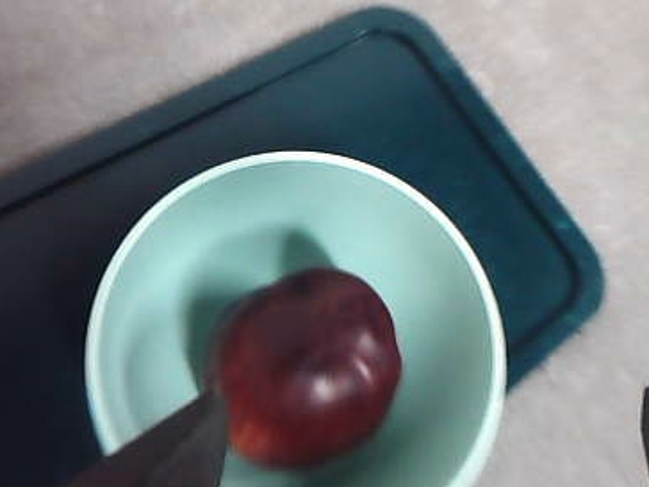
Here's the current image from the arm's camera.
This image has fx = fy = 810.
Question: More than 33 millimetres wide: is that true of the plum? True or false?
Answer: True.

